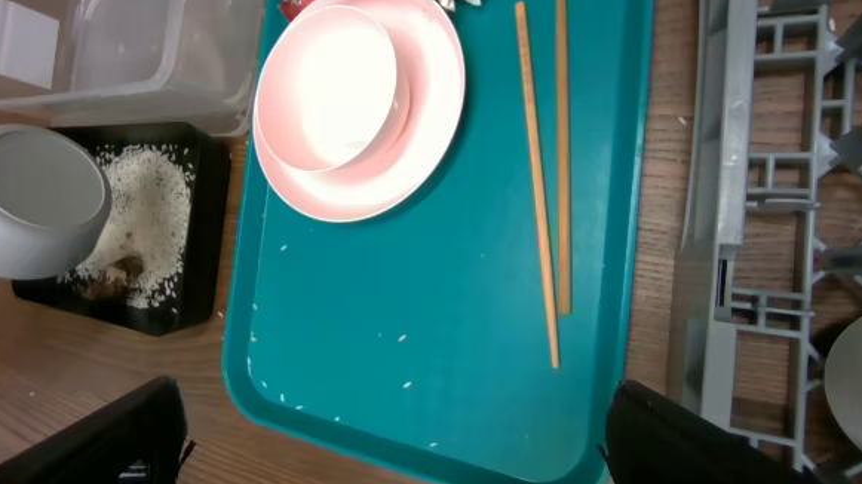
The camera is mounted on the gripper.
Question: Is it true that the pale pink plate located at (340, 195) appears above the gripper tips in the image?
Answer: yes

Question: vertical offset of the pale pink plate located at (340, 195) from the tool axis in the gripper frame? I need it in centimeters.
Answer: 6.0 cm down

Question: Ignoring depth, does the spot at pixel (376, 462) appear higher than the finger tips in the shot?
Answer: no

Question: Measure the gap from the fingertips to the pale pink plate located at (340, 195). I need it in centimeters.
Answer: 28.5 cm

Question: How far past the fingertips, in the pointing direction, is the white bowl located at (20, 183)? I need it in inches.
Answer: 9.3 in

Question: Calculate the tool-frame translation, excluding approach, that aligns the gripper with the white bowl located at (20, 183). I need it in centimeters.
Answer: 25.7 cm left, then 3.7 cm down

